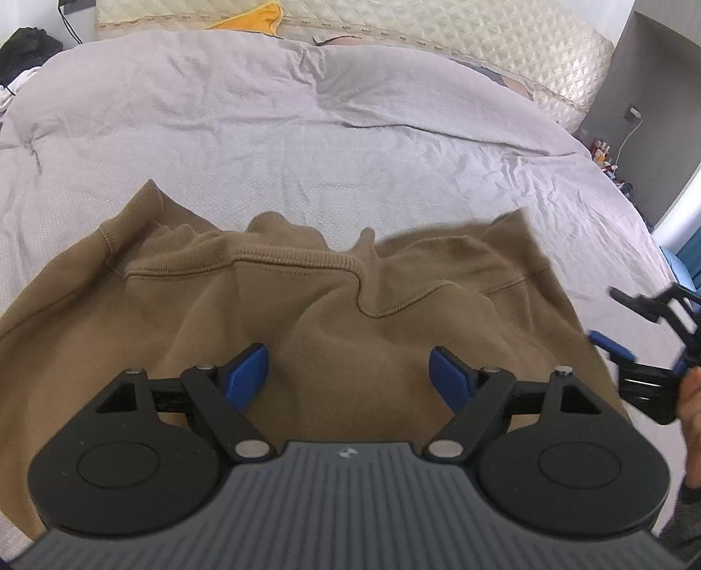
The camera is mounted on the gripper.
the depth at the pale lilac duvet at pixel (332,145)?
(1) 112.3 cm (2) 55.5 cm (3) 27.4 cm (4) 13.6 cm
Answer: 2
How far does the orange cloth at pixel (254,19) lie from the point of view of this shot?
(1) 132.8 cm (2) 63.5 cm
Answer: 2
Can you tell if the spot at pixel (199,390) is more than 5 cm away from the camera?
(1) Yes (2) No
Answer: 1
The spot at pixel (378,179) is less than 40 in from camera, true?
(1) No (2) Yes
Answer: 2
